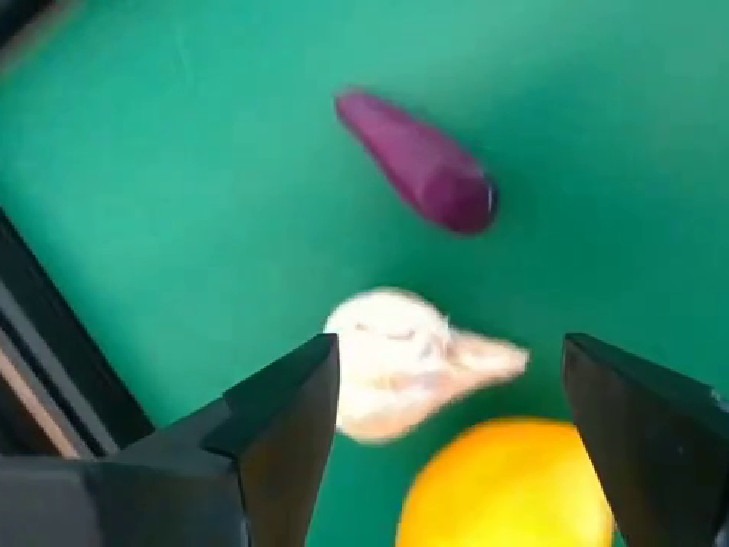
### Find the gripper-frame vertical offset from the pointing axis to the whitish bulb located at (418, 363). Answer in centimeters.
Go 2.1 centimeters down.

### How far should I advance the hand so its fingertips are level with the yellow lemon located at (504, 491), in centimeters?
It's 1.1 centimeters.

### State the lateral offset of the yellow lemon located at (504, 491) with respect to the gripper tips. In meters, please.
0.017 meters right or so.

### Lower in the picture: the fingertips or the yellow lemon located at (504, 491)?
The yellow lemon located at (504, 491) is lower in the picture.

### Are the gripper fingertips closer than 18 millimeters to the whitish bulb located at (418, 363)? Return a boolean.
false

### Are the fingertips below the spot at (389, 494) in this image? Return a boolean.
False.

